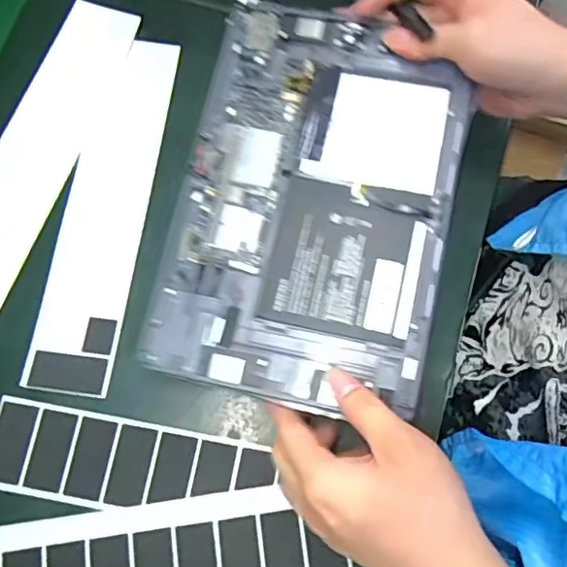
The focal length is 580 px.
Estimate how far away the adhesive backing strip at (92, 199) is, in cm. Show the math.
Edges: (142, 41), (61, 393)
True size ≈ 25.9 cm
Size in the image = √((142 - 61)² + (393 - 41)²) = 361 px
Distance from the camera = focal length × true size / size in the image = 580 × 25.9 / 361 = 41.6 cm
